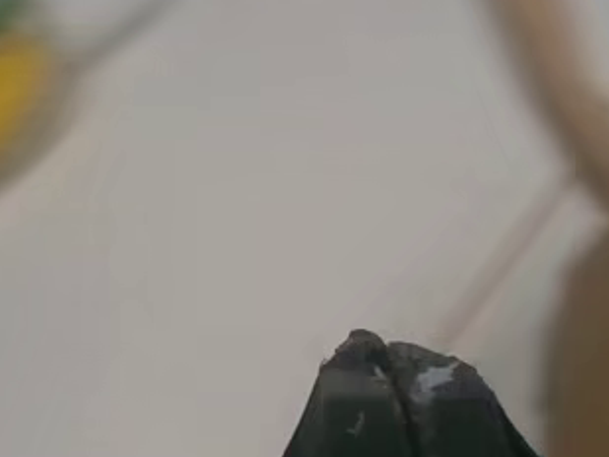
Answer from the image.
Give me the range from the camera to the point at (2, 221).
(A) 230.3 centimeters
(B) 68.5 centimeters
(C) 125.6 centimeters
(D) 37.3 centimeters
D
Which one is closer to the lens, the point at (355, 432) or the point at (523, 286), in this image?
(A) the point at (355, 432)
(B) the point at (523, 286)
A
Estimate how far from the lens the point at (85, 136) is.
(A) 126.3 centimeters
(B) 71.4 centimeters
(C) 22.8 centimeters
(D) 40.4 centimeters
D
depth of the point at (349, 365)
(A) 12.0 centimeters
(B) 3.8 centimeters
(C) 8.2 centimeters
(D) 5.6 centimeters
C
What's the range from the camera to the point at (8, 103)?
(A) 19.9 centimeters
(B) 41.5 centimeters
B
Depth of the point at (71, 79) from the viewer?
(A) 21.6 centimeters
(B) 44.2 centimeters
B
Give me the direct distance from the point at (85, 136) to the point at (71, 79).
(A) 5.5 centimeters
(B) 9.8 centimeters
A
